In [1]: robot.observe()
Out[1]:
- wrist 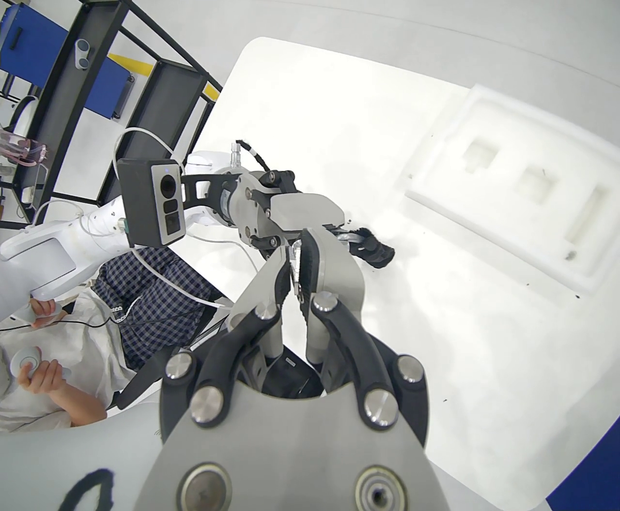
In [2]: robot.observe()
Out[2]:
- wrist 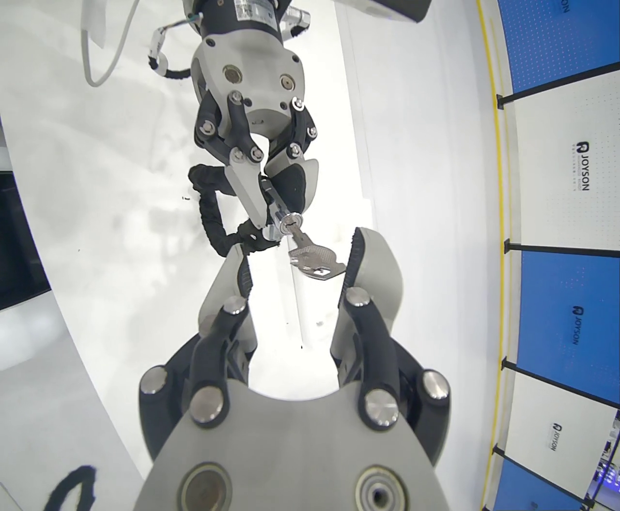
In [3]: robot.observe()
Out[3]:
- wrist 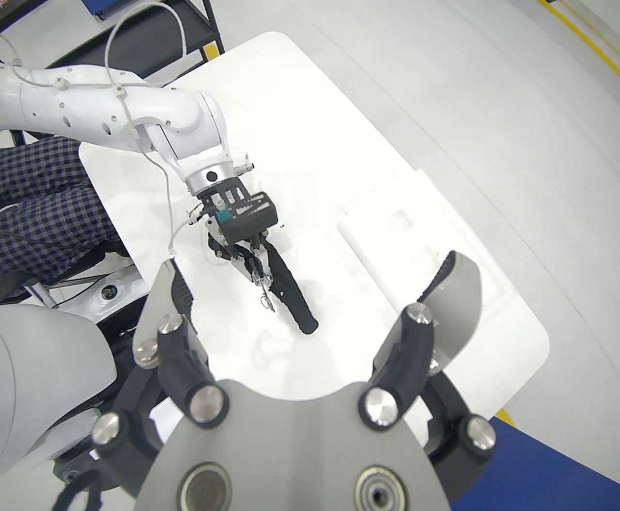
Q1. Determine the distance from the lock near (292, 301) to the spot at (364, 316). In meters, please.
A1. approximately 0.146m

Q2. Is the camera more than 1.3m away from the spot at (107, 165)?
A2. nope

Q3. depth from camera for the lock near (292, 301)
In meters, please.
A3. approximately 0.428m

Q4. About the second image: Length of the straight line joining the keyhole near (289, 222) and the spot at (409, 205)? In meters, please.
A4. approximately 1.644m

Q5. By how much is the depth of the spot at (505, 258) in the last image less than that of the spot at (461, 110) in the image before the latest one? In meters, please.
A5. 0.765m

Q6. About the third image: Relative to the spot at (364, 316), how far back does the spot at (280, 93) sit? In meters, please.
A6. approximately 0.099m

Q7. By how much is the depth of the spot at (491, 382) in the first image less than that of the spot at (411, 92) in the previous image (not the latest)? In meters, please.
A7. 1.182m

